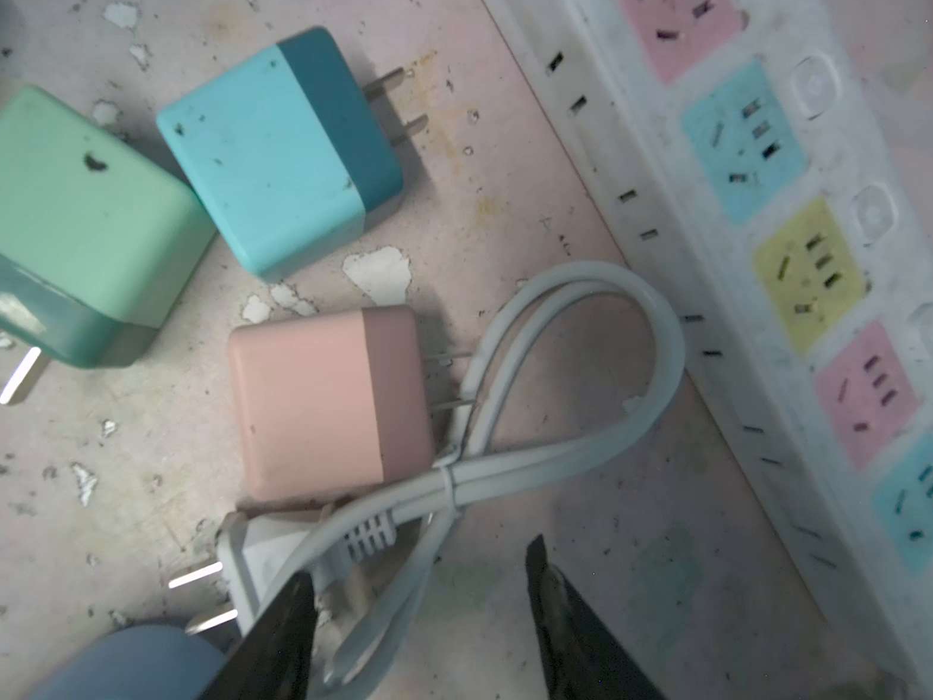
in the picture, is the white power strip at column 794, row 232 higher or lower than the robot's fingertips Higher.
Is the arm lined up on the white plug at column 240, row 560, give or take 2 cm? No.
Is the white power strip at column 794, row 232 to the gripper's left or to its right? Right.
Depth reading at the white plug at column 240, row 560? Around 10.3 cm.
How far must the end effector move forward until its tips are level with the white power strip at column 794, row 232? Around 6.3 cm.
